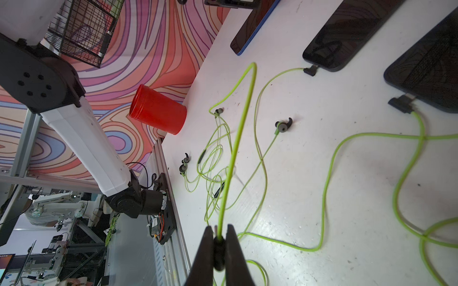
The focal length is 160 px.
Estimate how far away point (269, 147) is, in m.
0.265
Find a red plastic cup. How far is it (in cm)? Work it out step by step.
Position in the image: (155, 109)
Edge pixels: (152, 125), (165, 96)
Span in pixels = sqrt((165 - 152)^2 + (125 - 96)^2) = 32 px
Physical span ≈ 9.8 cm
Depth = focal length * physical span / span in pixels = 160 * 9.8 / 32 = 49.0 cm
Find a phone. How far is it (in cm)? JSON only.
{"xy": [358, 17], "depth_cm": 21.3}
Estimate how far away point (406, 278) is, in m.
0.131
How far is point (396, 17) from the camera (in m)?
0.187
